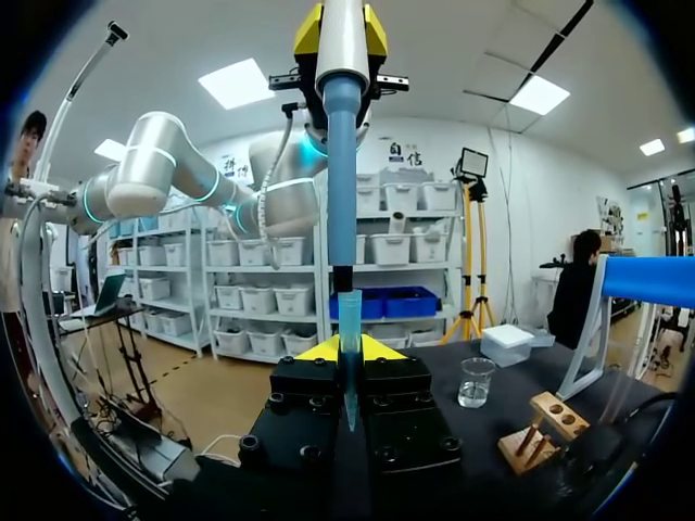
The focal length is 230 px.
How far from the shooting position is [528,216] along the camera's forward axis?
7.152 feet

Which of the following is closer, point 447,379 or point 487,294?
point 447,379

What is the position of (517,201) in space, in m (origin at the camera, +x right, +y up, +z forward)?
(1.998, 0.631, 2.193)

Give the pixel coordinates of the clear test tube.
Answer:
(349, 364)

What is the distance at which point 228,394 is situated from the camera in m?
1.333

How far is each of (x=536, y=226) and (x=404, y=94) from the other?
2.208 metres

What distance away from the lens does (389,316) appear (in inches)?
67.33

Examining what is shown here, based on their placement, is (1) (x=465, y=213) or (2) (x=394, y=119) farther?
(2) (x=394, y=119)

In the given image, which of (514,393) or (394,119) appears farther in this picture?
(394,119)

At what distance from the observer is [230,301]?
193.2 centimetres

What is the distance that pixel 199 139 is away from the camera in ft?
7.448

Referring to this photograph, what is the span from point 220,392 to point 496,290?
9.404 feet

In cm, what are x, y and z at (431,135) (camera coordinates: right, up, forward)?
(91.2, 135.8, 226.7)

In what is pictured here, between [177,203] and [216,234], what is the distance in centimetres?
66.7

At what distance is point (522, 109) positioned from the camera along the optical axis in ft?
5.491

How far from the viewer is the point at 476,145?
2226mm

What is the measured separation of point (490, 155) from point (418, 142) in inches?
36.32

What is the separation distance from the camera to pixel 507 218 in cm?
218.2
